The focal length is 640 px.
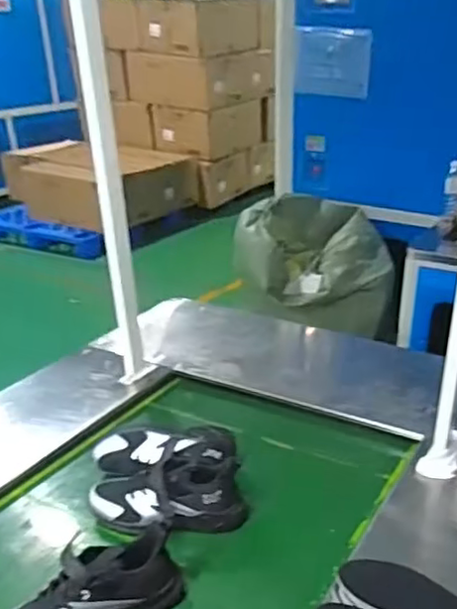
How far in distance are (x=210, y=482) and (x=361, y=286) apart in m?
1.505

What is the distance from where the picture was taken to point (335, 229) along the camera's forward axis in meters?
2.497

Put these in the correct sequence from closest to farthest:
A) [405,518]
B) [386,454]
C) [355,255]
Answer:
[405,518] < [386,454] < [355,255]

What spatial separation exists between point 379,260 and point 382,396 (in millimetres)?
1151

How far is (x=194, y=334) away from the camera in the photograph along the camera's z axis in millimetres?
1451

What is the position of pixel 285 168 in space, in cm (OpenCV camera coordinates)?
(24.3, -51.6, 268.8)

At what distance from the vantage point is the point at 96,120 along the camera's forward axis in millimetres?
1155

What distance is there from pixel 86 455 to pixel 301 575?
0.428m

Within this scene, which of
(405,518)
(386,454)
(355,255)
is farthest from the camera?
(355,255)

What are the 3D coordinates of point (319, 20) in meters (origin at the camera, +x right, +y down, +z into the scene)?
(0.343, -0.975, 2.491)

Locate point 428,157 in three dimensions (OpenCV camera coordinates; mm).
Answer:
(726, -508, 2361)

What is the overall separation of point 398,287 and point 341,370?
3.621ft

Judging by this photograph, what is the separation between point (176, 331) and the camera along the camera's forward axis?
143.9 cm

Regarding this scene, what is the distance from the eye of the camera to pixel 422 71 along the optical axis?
7.582 feet

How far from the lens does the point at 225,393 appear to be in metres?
1.339

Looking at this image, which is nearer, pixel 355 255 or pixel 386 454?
pixel 386 454

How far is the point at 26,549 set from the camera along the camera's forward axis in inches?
35.41

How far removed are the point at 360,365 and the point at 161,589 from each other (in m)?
0.669

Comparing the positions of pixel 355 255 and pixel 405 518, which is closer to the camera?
pixel 405 518

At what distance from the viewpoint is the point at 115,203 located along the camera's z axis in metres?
1.195

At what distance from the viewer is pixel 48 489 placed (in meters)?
1.030

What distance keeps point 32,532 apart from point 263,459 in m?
0.378
